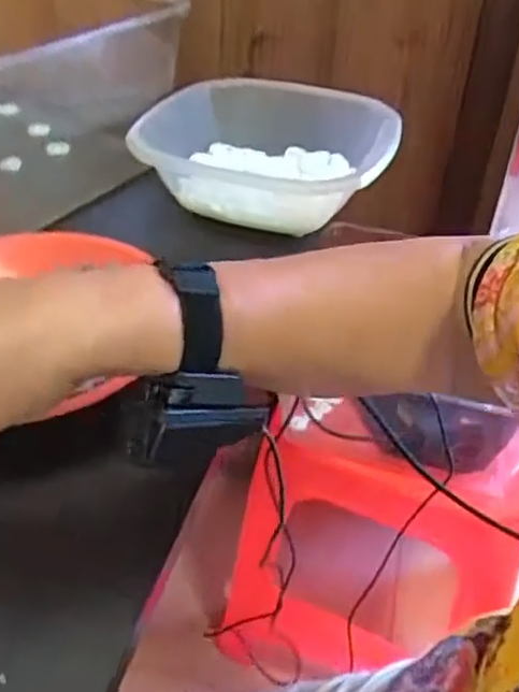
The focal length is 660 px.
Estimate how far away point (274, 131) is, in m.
0.551
